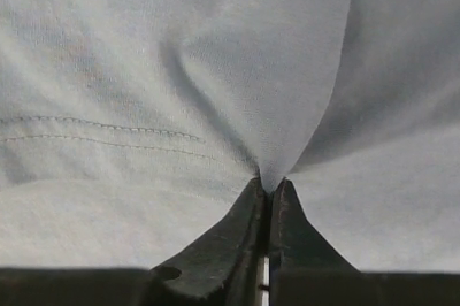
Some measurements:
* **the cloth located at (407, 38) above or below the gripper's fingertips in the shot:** above
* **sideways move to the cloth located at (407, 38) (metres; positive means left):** -0.04
